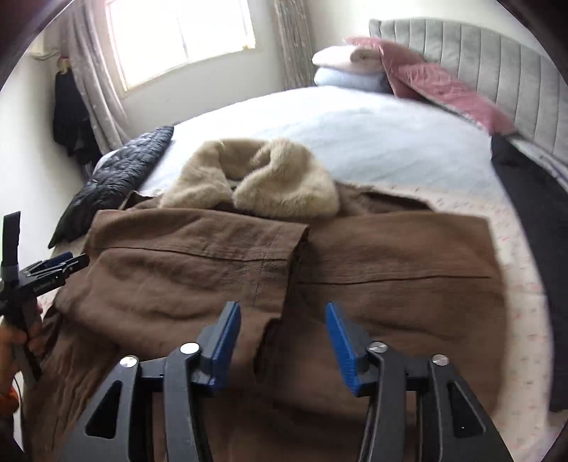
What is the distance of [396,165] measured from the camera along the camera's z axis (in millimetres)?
341

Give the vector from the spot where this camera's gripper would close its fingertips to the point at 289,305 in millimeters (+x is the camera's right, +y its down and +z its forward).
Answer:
(3, 10, 39)

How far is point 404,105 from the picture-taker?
2.243ft

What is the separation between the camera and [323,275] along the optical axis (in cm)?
18.3

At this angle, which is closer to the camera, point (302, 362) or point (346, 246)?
point (302, 362)

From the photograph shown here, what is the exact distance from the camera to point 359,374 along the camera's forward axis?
0.218 feet

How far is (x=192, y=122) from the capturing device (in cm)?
83.3

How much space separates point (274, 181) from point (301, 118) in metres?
0.488

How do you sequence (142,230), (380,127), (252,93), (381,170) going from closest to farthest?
(142,230)
(381,170)
(380,127)
(252,93)

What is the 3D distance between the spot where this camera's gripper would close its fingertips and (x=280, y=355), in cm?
3.9

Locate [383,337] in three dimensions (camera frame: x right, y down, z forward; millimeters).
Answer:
(71, 65, 135)

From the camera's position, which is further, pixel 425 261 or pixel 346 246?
pixel 346 246

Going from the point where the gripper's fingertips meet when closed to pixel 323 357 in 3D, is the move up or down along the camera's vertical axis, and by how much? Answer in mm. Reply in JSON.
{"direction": "down", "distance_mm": 42}

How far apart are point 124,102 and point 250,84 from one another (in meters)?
1.262

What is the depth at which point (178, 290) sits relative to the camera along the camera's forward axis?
169 millimetres

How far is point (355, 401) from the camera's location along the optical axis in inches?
4.23

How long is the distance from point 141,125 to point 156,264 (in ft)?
7.050

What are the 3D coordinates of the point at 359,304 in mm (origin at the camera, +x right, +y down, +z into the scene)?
(58, 45, 158)

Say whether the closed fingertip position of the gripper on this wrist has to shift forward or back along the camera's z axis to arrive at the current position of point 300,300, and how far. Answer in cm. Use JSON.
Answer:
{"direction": "forward", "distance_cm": 4.1}

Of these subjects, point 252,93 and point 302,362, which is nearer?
point 302,362

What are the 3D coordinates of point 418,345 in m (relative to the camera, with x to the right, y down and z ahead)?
(0.095, 0.070, 0.120)

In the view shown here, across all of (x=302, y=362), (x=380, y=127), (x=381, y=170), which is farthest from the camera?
(x=380, y=127)

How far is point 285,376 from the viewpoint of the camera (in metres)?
0.123

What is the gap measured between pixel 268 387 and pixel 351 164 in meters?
0.359

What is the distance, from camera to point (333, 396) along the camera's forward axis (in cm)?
11.2

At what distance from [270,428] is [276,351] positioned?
0.056 metres

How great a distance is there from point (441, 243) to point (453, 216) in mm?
42
